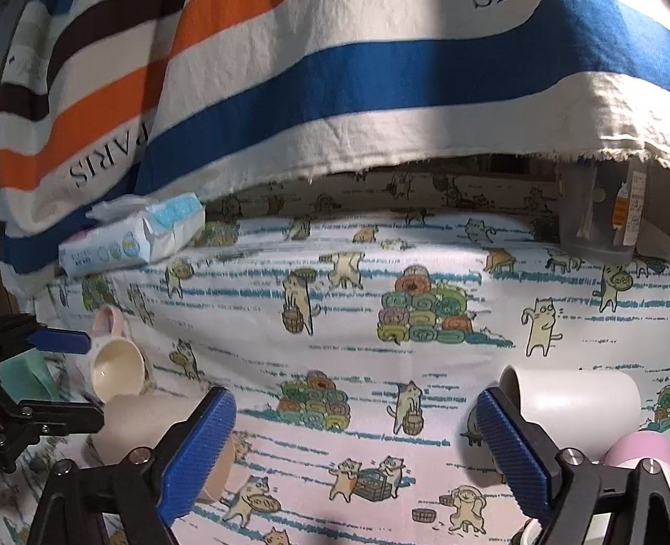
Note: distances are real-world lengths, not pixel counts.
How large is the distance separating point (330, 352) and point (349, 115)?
197 mm

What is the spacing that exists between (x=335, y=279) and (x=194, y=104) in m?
0.25

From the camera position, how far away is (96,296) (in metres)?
0.33

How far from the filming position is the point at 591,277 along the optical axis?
18.9cm

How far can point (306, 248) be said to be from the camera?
0.930 ft

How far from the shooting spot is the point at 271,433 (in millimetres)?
257

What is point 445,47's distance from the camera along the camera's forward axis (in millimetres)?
207

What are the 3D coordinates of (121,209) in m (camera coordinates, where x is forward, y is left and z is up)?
(0.317, 0.260, 0.082)

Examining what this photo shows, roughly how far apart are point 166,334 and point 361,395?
8.71 inches

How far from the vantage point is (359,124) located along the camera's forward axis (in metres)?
0.23

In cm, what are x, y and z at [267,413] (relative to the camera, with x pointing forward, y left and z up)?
(28.6, 6.9, -13.8)

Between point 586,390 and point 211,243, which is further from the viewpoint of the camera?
point 211,243

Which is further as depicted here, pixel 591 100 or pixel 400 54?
pixel 400 54

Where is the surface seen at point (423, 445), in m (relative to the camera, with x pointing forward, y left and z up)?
(0.226, -0.072, -0.143)

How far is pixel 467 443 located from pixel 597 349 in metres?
0.14

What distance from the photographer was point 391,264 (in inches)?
9.02

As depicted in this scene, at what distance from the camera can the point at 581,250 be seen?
0.637ft

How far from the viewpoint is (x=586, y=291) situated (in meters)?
0.19

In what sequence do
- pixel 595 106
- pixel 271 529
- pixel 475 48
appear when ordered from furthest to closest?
pixel 475 48, pixel 271 529, pixel 595 106

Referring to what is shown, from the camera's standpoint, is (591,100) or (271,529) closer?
(591,100)

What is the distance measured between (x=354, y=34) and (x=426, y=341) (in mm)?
259

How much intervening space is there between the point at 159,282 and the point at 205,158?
147 millimetres

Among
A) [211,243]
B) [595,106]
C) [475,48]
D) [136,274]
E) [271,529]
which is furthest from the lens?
[211,243]
